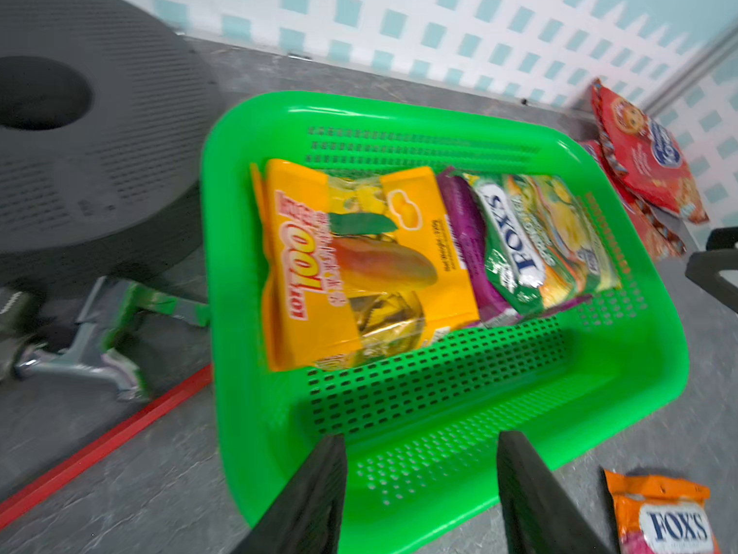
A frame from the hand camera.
> sideways move needed to align with the dark perforated disc? Reply in plain English.
23.0 centimetres left, more or less.
> According to the camera on the gripper, do we move up or down to point at the dark perforated disc? Reply in plain English.
The gripper should go up.
> What is the projected distance from the fingertips to the dark perforated disc along the approach direction? Reply in plain English.
The dark perforated disc: 18.9 centimetres.
